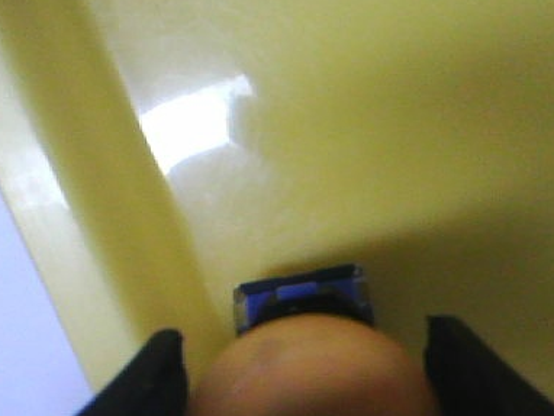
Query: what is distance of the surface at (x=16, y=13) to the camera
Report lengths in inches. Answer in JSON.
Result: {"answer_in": 5.8}
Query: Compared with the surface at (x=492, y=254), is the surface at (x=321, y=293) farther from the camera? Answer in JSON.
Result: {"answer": false}
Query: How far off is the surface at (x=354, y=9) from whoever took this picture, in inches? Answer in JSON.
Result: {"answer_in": 6.5}
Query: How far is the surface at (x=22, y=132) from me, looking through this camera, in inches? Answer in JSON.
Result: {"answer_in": 5.5}
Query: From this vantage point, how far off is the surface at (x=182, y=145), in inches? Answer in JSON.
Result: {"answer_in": 6.7}
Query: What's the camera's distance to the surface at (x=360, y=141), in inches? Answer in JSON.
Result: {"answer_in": 6.6}
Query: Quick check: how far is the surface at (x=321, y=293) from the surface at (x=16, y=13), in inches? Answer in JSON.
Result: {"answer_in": 3.3}
